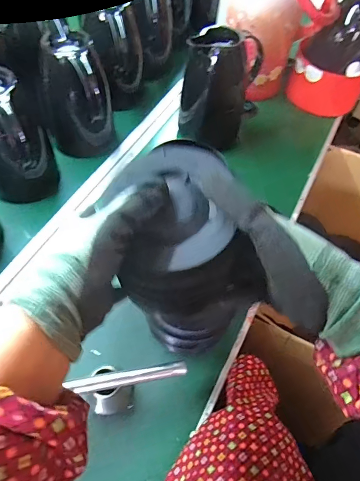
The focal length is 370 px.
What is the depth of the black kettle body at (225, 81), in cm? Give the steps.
Edges: (231, 28), (193, 140)
Physical size ≈ 22.5 cm
Apparent size = √((231 − 193)² + (140 − 28)²) = 118 px
Distance from the camera = focal length × physical size ÷ apparent size = 370 × 22.5 ÷ 118 = 70.6 cm
